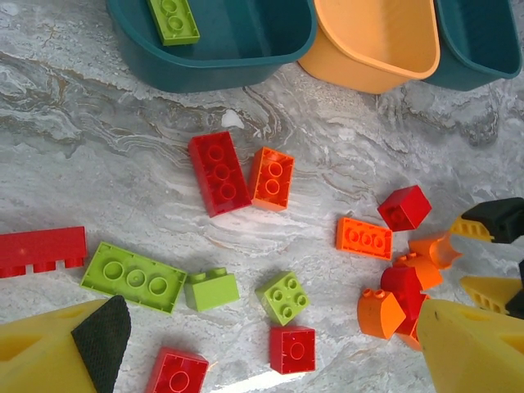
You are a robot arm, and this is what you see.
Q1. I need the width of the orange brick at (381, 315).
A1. ~42 mm

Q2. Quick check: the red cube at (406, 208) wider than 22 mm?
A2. yes

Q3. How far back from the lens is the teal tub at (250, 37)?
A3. ~312 mm

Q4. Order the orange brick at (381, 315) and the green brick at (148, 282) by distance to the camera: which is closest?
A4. the green brick

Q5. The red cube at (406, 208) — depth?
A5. ~325 mm

